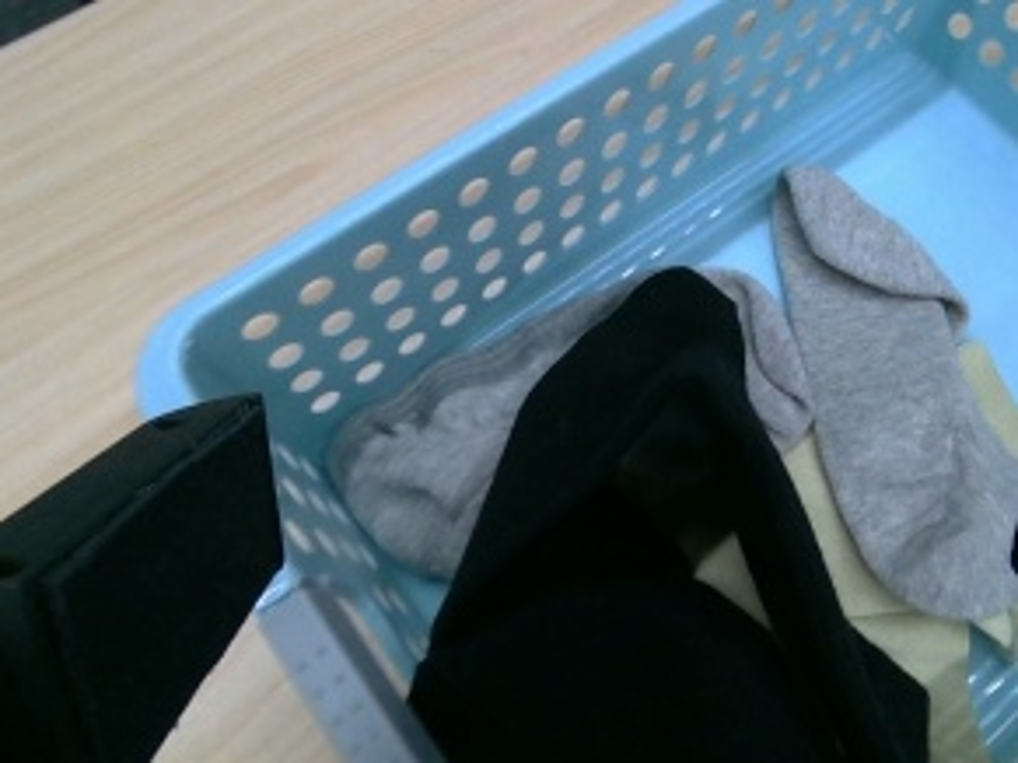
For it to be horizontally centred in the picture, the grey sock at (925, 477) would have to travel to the left.
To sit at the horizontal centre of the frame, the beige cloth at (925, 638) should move left.
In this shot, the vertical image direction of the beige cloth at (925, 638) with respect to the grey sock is down.
